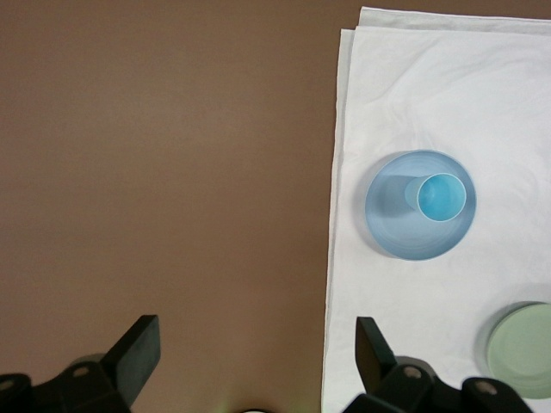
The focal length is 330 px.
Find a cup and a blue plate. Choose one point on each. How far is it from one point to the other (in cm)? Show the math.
Cup: at (436, 195), depth ≈ 56.0 cm
Blue plate: at (408, 236), depth ≈ 60.0 cm
Difference across the image ≈ 7.8 cm
Depth difference = 60.0 − 56.0 = 4.0 cm
Total distance = √(difference across the image² + depth difference²) = √(7.8² + 4.0²) = 8.8 cm
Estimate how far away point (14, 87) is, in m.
0.58
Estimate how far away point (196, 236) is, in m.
0.62
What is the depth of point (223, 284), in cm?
63.3
